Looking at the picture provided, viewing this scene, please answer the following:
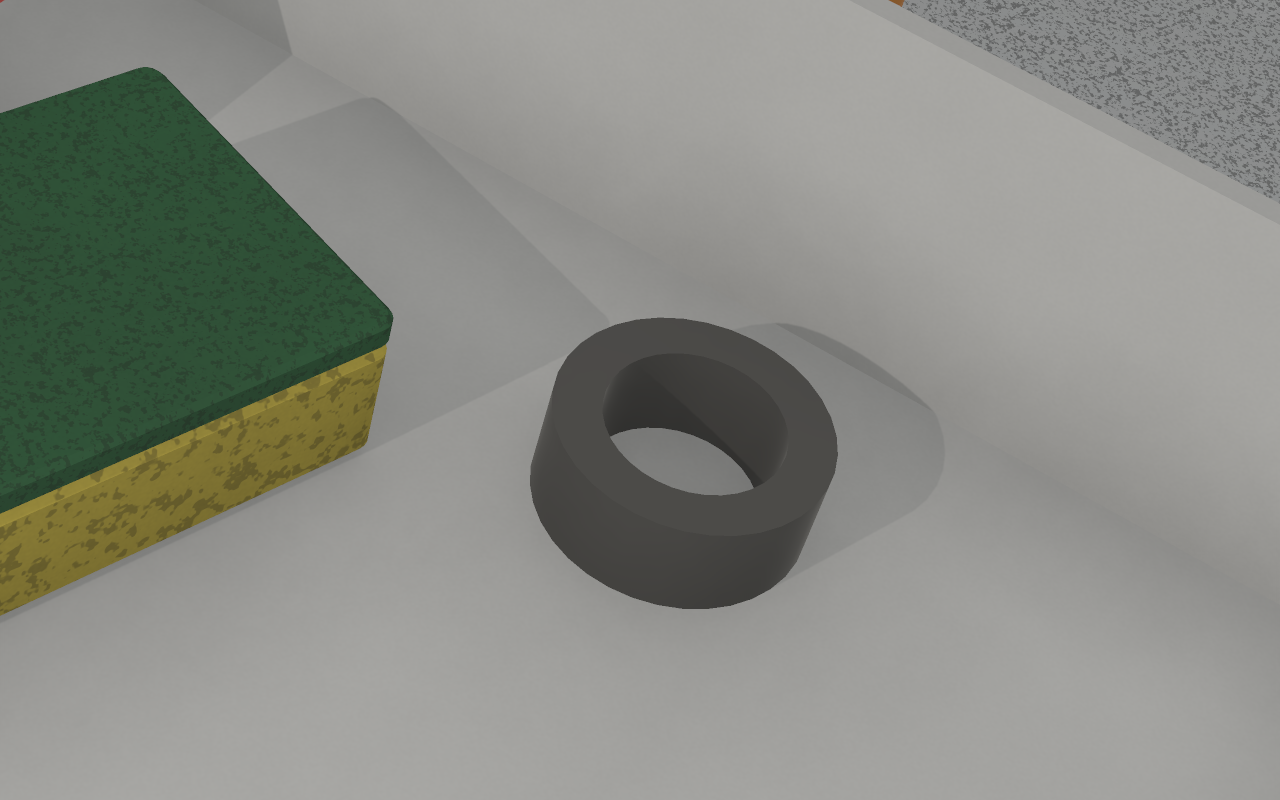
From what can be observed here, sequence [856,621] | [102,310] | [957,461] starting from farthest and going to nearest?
[957,461] > [856,621] > [102,310]

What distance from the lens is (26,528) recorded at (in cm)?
35.0

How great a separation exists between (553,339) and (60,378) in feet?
0.340

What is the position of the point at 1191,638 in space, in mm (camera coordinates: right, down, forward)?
(96, 42, 417)

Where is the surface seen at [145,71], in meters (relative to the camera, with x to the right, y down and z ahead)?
(-0.085, -0.056, 0.409)

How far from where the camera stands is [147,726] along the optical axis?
35.6cm

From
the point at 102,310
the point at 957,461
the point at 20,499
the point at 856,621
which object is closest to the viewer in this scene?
the point at 20,499

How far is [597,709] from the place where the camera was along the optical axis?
0.377 metres

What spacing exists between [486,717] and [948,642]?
0.083 m

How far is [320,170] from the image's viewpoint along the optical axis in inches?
17.67

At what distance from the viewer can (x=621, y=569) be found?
0.391m

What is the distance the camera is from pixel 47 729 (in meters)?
0.352

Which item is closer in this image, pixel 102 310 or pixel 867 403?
pixel 102 310

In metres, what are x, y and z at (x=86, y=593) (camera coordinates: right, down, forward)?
(-0.086, 0.030, 0.370)

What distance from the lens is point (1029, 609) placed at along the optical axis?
1.354 feet

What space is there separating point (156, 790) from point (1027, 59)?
1513 millimetres

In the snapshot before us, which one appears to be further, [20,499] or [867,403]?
[867,403]

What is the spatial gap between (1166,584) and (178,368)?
179mm

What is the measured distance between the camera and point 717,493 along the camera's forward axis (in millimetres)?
415

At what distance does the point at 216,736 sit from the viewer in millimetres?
357

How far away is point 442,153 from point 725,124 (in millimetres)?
63
